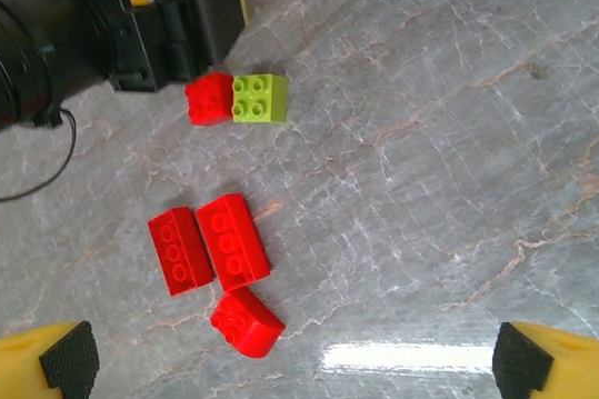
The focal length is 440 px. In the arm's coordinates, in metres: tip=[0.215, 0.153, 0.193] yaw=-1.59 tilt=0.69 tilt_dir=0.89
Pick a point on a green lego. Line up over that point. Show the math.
Green lego: at (260, 97)
Where the gripper would land: (469, 226)
Error right in the image ≈ -0.130 m
Error up in the image ≈ 0.080 m
Image right, in the arm's axes = (cos(yaw), sin(yaw)) = (cos(-1.59), sin(-1.59)) = (-0.019, -1.000)
Image up, in the arm's axes = (-sin(yaw), cos(yaw)) = (1.000, -0.019)
Move = error right × image right + error up × image up = -0.130 × (-0.019, -1.000) + 0.080 × (1.000, -0.019) = (0.082, 0.128) m
Goal = tip + move = (0.215, 0.153) + (0.082, 0.128) = (0.297, 0.281) m
Length of the move = √(0.082² + 0.128²) = 0.152 m
Lined up before the move (within 0.02 m)? 0.152 ≥ 0.02, so no
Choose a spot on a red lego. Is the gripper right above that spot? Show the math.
Red lego: at (208, 99)
Where the gripper would land: (469, 226)
Error right in the image ≈ -0.176 m
Error up in the image ≈ 0.081 m
Image right, in the arm's axes = (cos(yaw), sin(yaw)) = (cos(-1.59), sin(-1.59)) = (-0.019, -1.000)
Image up, in the arm's axes = (-sin(yaw), cos(yaw)) = (1.000, -0.019)
Move = error right × image right + error up × image up = -0.176 × (-0.019, -1.000) + 0.081 × (1.000, -0.019) = (0.084, 0.174) m
Goal = tip + move = (0.215, 0.153) + (0.084, 0.174) = (0.299, 0.327) m
Length of the move = √(0.084² + 0.174²) = 0.193 m
Lined up (within 0.02 m)? 0.193 ≥ 0.02, so no
